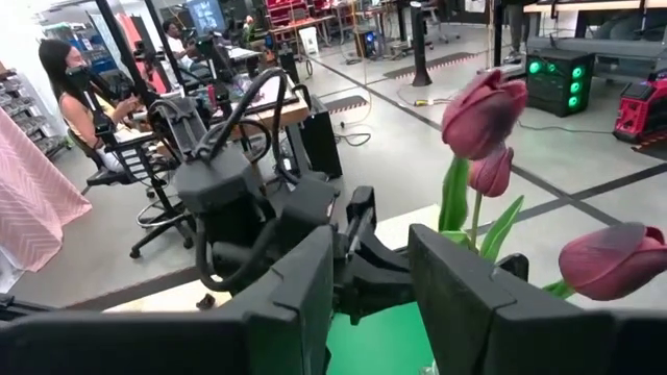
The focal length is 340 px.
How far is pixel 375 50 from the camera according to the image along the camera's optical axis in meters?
5.85

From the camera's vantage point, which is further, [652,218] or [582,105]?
[582,105]

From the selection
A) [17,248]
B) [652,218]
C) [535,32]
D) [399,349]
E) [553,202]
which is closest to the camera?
[399,349]

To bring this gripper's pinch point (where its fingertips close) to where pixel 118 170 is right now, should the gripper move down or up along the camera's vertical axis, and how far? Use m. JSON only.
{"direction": "up", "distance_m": 0.115}

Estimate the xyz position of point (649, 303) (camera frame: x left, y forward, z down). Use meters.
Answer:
(-1.207, 1.272, 0.447)

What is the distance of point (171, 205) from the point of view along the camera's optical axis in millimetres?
2582

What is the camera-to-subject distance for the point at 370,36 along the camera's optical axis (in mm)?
5805

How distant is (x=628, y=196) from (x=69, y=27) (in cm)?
596.7

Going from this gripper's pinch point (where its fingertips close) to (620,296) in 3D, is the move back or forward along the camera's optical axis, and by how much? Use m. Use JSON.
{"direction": "forward", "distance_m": 0.063}

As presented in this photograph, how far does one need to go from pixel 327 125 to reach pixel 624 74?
2.26 m

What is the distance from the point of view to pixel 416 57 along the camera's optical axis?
13.790 ft

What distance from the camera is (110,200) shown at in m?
3.39

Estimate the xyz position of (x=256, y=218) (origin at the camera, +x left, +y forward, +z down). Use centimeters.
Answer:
(6.6, 29.3, 2.8)

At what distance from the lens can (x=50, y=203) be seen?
2.97 meters

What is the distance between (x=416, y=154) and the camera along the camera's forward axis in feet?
9.21

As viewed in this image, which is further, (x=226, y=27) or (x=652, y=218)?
(x=226, y=27)

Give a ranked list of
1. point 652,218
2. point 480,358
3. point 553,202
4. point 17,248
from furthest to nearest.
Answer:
point 17,248
point 553,202
point 652,218
point 480,358

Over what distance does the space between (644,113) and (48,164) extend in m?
4.58

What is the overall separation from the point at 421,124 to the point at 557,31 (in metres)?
1.42

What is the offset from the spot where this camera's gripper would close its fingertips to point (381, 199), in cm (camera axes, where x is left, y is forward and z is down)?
(-33.1, 222.9, 7.3)

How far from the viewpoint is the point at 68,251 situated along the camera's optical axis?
8.804ft

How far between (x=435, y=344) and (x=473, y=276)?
25mm

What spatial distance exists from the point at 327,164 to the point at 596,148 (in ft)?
6.18

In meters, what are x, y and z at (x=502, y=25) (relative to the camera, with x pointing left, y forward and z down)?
(-1.861, 3.649, -1.755)

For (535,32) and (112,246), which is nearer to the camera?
(112,246)

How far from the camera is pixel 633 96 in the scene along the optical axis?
2.21m

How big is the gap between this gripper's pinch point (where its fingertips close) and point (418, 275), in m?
0.02
